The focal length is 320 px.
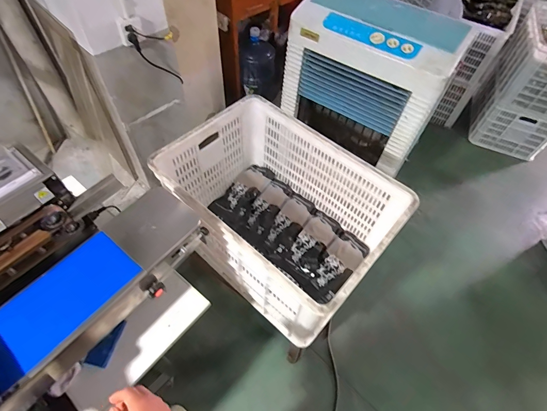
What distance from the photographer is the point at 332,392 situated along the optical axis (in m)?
1.29

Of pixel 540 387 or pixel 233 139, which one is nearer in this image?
pixel 233 139

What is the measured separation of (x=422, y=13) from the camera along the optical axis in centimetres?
123.4

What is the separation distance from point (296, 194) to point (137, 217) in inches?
25.31

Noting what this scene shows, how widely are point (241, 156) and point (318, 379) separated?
0.95 meters

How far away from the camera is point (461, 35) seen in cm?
116.5

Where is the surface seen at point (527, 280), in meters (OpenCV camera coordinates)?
(1.351, 0.399, 1.702)

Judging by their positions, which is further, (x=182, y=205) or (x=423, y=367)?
(x=423, y=367)

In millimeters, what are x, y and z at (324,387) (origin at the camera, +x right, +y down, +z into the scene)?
(207, 735, 1294)

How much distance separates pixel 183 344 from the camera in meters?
1.29

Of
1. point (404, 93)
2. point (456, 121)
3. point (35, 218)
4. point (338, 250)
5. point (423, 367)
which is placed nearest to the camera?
point (35, 218)

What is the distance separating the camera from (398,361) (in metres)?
1.37

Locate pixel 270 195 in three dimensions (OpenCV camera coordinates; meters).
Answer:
(-0.010, -0.035, 1.173)

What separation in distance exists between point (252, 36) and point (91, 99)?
104.6 centimetres

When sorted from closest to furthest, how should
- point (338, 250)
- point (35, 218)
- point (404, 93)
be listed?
point (35, 218)
point (338, 250)
point (404, 93)

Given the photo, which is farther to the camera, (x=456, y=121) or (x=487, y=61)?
(x=456, y=121)

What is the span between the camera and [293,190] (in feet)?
3.95

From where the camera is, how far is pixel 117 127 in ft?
4.77

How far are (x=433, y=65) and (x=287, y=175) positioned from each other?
61.9cm

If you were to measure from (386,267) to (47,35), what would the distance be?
191.9cm

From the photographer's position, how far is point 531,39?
68.55 inches

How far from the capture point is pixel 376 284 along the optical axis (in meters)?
1.50

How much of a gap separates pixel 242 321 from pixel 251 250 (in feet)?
2.37
